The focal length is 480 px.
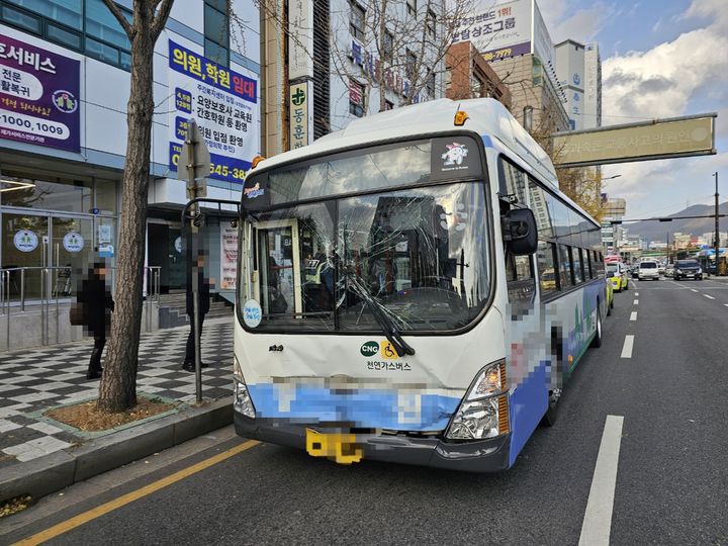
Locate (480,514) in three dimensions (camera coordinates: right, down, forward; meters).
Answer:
(0.76, 1.57, 3.10)

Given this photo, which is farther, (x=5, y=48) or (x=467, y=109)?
(x=5, y=48)

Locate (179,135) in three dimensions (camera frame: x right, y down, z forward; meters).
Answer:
(-5.00, -3.71, 12.87)

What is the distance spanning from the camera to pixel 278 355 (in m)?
3.59

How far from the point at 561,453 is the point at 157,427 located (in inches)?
147

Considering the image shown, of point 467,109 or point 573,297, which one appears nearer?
point 467,109

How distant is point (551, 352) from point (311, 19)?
15.2 metres

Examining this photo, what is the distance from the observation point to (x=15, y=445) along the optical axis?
415 centimetres

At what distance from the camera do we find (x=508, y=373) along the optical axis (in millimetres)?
3080

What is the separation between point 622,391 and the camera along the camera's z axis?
20.1 ft

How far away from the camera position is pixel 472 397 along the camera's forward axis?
3.00m

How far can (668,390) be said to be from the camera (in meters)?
6.10

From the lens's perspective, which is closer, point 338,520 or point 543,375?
point 338,520

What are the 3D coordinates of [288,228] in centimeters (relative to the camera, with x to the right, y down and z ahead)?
(-60, -36, 381)

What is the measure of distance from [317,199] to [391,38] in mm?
9158

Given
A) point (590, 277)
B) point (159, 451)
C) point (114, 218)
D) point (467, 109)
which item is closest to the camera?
point (467, 109)

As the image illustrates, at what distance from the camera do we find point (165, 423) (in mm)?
4680

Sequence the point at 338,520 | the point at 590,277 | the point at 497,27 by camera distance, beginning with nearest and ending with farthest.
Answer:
the point at 338,520 < the point at 590,277 < the point at 497,27

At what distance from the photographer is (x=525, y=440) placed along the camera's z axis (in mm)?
3502

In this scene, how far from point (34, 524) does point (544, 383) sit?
4.01m

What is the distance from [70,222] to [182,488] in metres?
10.6

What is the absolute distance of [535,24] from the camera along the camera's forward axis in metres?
49.6

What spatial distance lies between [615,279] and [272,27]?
2138 centimetres
